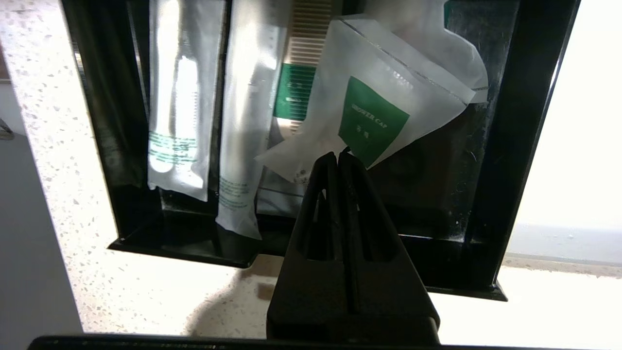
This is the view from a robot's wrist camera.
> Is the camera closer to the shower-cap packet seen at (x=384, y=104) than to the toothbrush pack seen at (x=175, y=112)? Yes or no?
yes
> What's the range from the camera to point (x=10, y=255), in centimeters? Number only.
66.8
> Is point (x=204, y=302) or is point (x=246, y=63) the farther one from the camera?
point (x=204, y=302)
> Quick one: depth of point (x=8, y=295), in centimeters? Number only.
70.9
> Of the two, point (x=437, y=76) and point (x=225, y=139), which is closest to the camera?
point (x=437, y=76)
